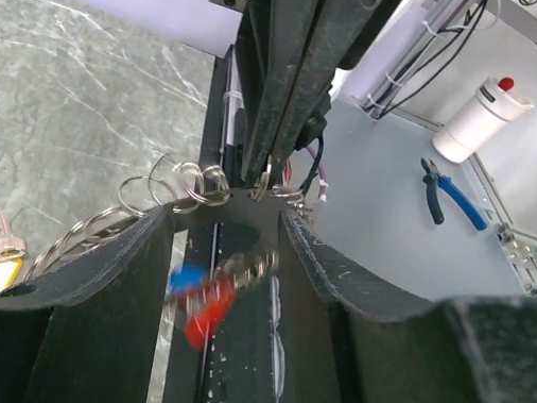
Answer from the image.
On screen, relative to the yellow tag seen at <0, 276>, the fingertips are higher.
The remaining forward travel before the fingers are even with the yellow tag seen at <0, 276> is 6.2 centimetres.
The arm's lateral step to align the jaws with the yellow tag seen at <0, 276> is 19.1 centimetres left.
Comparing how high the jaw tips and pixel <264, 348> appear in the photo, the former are higher.
